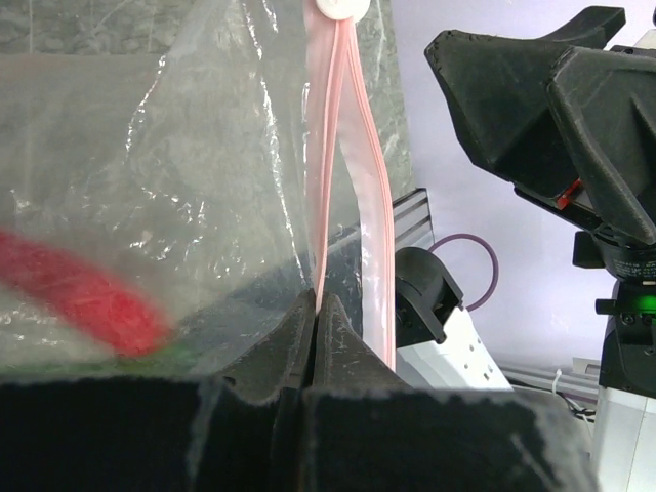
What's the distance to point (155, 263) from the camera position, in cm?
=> approx. 33.6 cm
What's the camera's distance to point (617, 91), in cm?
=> approx. 13.9 cm
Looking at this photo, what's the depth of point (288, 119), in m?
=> approx. 0.444 m
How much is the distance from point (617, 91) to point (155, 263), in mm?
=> approx. 305 mm
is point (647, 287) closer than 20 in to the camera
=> yes
